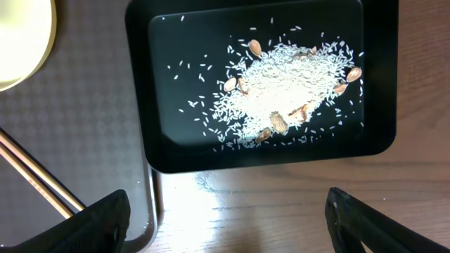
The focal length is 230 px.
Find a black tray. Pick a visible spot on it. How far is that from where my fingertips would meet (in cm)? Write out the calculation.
Where the fingertips would meet: pixel (222, 209), depth: about 9.5 cm
Black tray: pixel (169, 41), depth: about 26.5 cm
Ahead = object depth - fingertip depth = 26.5 - 9.5 = 17.0 cm
Right of the fingertips: about -6.2 cm
Down from the fingertips: about -13.3 cm
Straight-line distance = sqrt(ahead^2 + right^2 + down^2) = sqrt(17.0^2 + (-6.2)^2 + (-13.3)^2) = 22.5 cm
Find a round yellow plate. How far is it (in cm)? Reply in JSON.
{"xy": [27, 15], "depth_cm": 25.7}
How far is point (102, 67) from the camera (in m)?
0.269
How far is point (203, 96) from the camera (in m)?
0.274
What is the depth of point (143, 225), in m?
0.300
